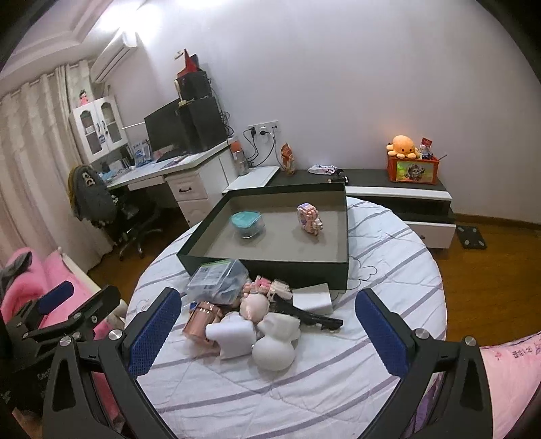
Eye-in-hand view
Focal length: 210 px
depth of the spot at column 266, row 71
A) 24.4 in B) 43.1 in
B
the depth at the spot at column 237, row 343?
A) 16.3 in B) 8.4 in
B
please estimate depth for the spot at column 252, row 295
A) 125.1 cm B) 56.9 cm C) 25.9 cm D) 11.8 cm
C
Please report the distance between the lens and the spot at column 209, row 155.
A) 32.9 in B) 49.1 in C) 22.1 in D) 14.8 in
B
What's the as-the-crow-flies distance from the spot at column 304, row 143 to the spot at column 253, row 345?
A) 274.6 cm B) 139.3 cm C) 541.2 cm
B
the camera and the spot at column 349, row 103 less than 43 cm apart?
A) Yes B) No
B
